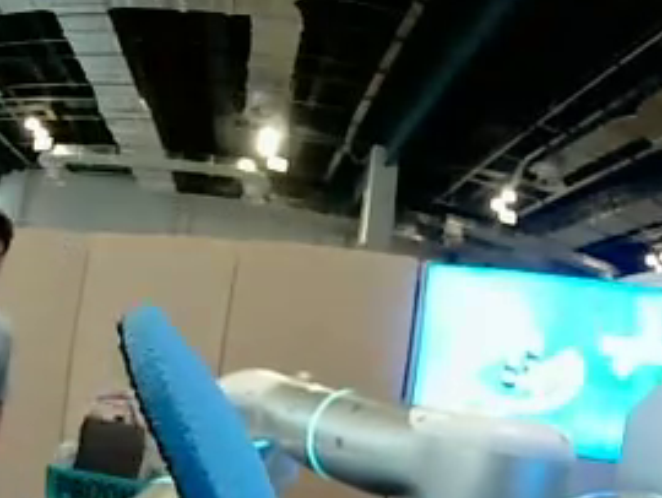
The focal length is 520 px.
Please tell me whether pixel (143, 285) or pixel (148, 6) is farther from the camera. Pixel (148, 6)
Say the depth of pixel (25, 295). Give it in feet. About 7.6 ft
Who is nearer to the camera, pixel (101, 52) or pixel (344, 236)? Pixel (101, 52)
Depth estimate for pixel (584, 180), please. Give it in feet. About 19.9 ft
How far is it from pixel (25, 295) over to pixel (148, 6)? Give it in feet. About 11.3 ft
